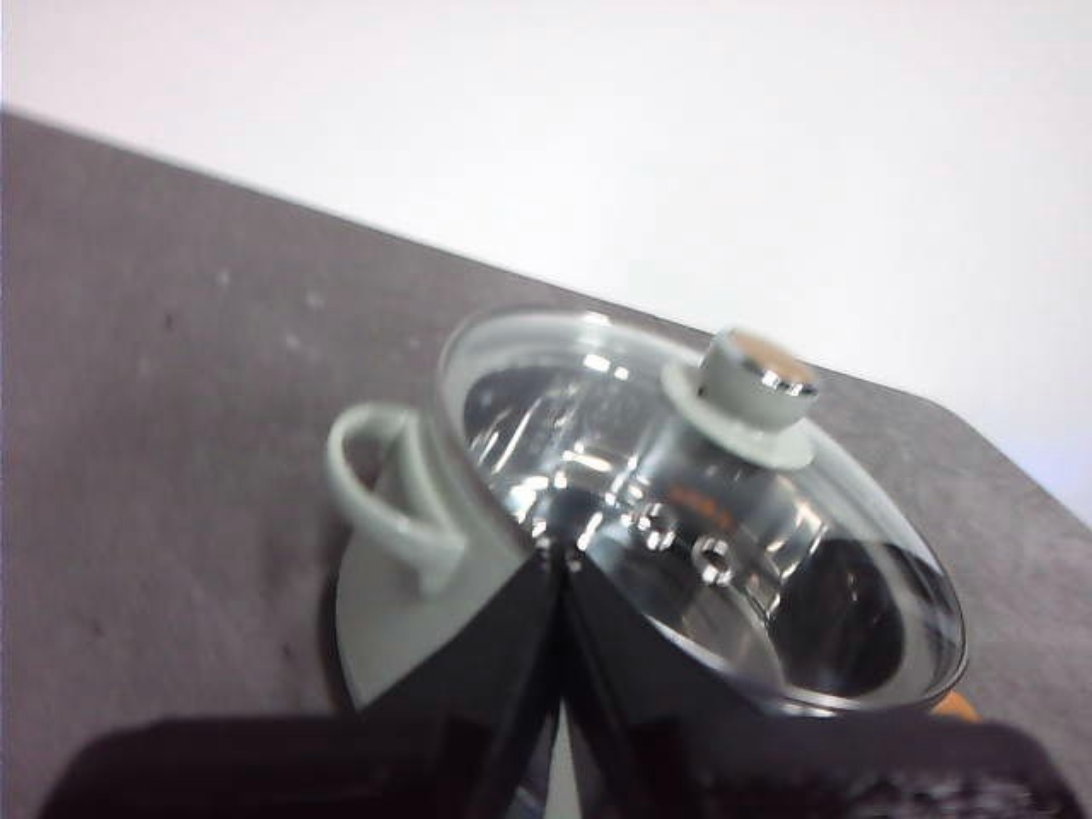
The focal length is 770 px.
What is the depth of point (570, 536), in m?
0.415
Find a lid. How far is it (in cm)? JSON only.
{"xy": [650, 453], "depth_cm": 42.2}
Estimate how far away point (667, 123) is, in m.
0.786
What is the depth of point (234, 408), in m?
0.449
